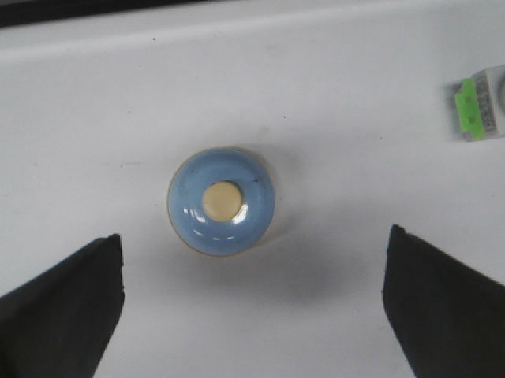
Input: Is the bell small enough across to fit a 100 mm opening?
A. Yes
B. No
Output: A
Input: Can you tell how far the bell is from the camera?
A. 459 mm
B. 198 mm
C. 302 mm
Output: B
